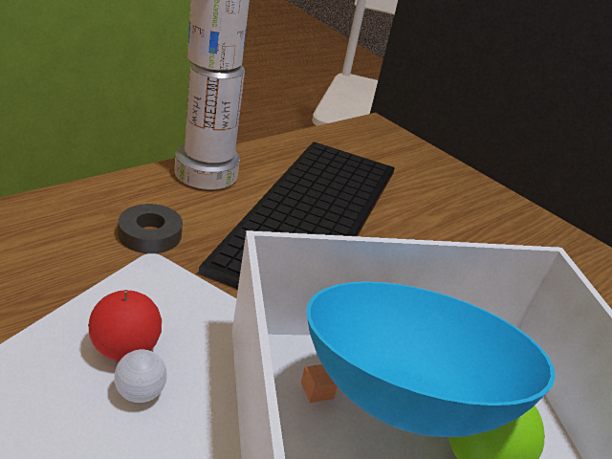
Operator: What depth would a depth sensor at the camera report for the ball @ column 141, row 376? Tell me briefly.
Robot: The depth is 48.3 cm.
Operator: the depth at the bowl @ column 426, row 359? Tell me briefly.
Robot: 52.3 cm.
Operator: Under 30 cm from the camera, the block @ column 317, row 383?
Robot: nope
Operator: Seen from the camera, which is farther off, the can @ column 213, row 115 or the surface at column 534, row 404? Tell me briefly.
Robot: The can @ column 213, row 115 sits farther back.
Operator: The surface at column 511, row 81 or the surface at column 183, row 265, which one's closer? Tell me briefly.
Robot: The surface at column 183, row 265 is closer.
Operator: Distance from camera to the surface at column 368, row 147 minus distance to the surface at column 341, row 410: what is it? Tell me briefly.
Robot: 44.4 cm.
